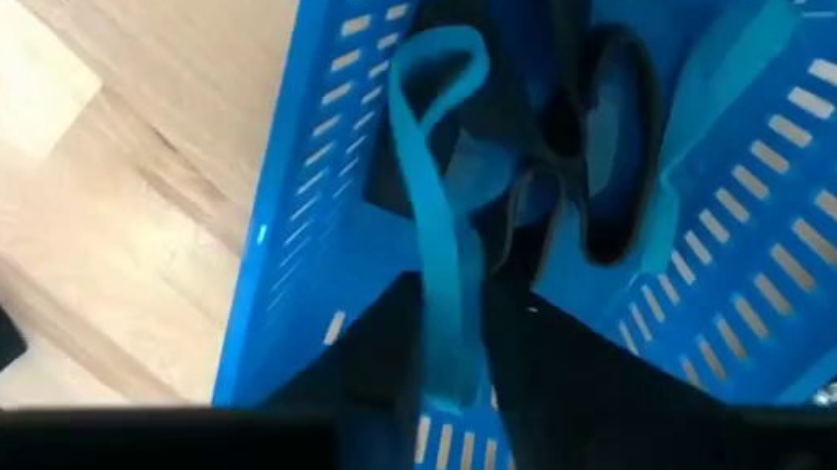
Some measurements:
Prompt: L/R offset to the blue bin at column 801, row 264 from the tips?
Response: 7.0 centimeters to the right.

